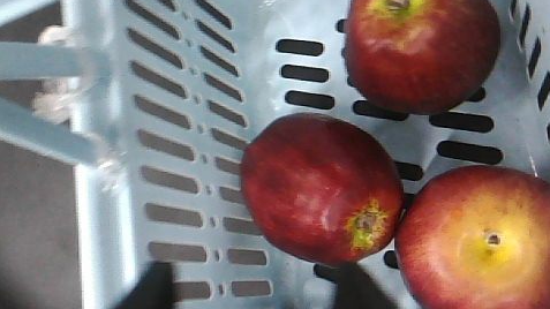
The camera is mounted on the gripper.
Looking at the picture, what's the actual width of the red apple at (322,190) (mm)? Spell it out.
Eighty-three millimetres.
